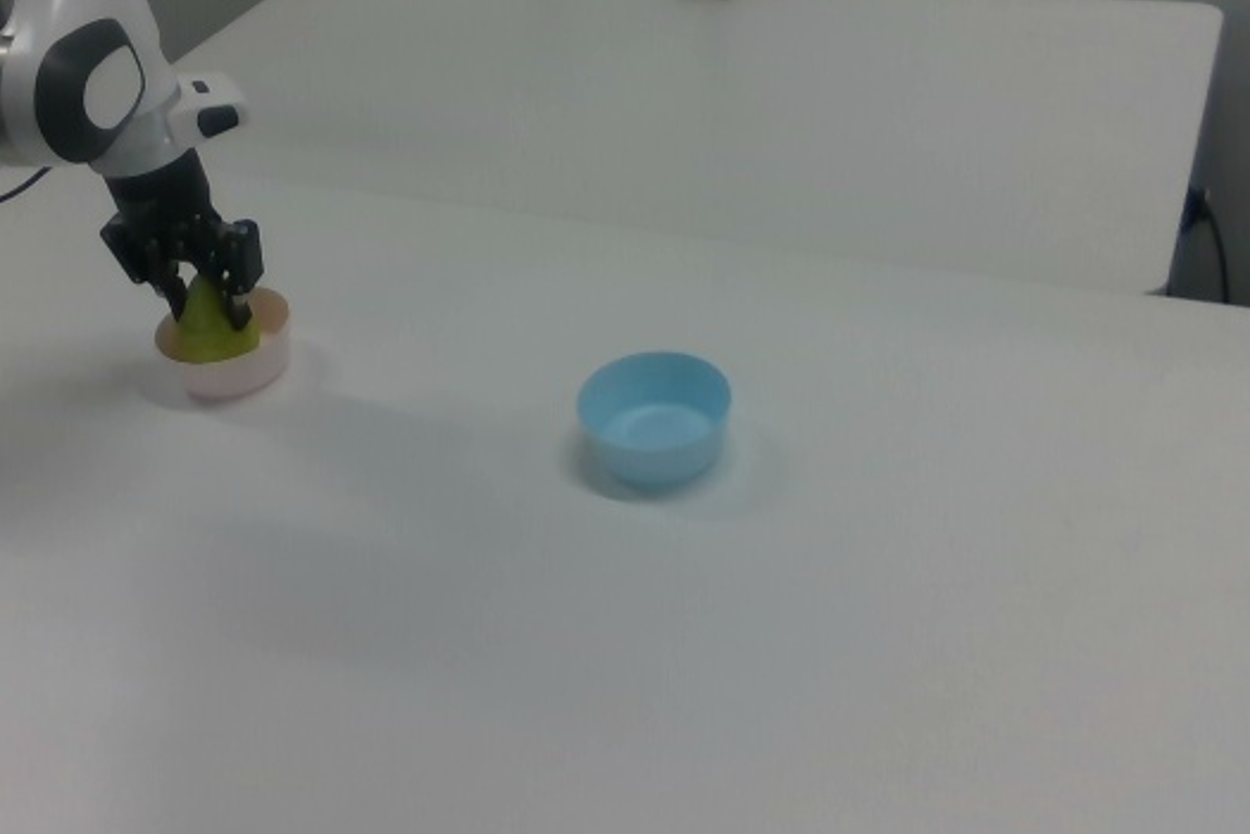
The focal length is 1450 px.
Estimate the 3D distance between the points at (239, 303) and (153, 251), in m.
0.083
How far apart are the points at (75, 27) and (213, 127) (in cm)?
15.4
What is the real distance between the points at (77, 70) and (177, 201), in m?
0.182
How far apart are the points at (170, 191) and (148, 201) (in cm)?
1.8
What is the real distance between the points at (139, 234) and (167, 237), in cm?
2.9
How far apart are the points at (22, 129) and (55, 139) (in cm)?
2.2
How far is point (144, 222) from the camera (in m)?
1.145
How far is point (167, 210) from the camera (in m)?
1.140
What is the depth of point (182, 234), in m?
1.176
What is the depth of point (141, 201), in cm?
113.2
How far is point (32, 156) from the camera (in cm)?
99.5
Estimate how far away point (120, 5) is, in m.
1.042
